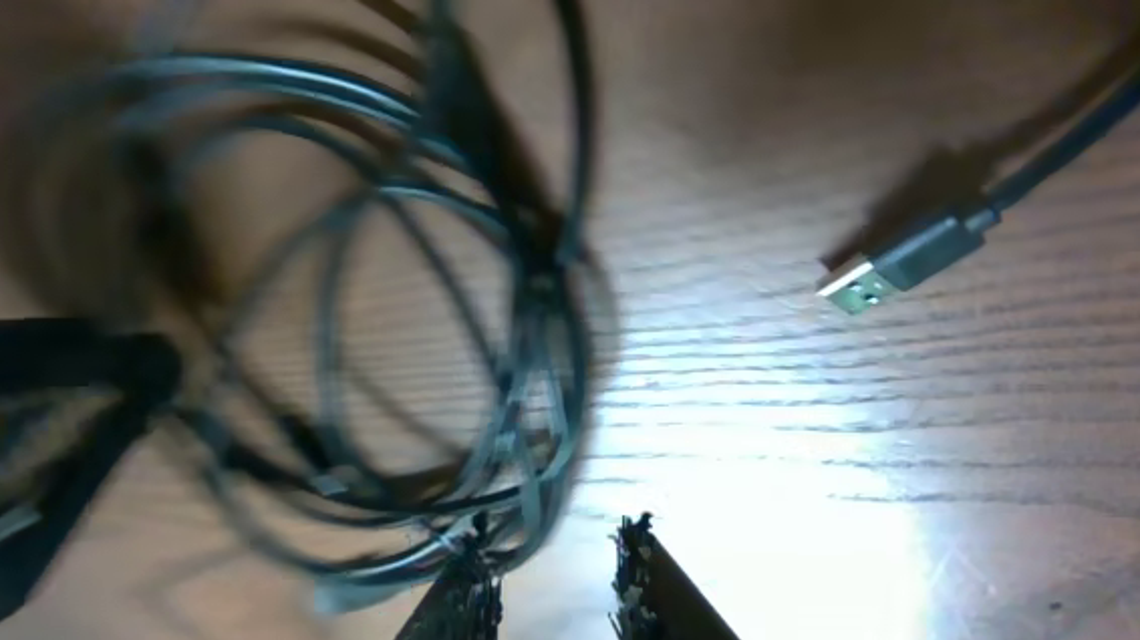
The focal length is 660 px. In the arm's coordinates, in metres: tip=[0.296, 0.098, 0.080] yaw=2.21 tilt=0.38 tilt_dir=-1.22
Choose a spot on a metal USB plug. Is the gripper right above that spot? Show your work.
Metal USB plug: at (895, 272)
Spot straight below the gripper: (658, 389)
Gap right in the image ≈ 0.051 m
Gap up in the image ≈ 0.037 m
Image right, in the arm's axes = (cos(yaw), sin(yaw)) = (cos(2.21), sin(2.21)) = (-0.597, 0.803)
Image up, in the arm's axes = (-sin(yaw), cos(yaw)) = (-0.803, -0.597)
Move = gap right · image right + gap up · image up = 0.051 · (-0.597, 0.803) + 0.037 · (-0.803, -0.597) = (-0.060, 0.019) m
New position = tip + move = (0.296, 0.098) + (-0.060, 0.019) = (0.236, 0.117) m
Distance to move = √((-0.060)² + 0.019²) = 0.063 m
Lined up (within 0.02 m)? 0.063 ≥ 0.02, so no
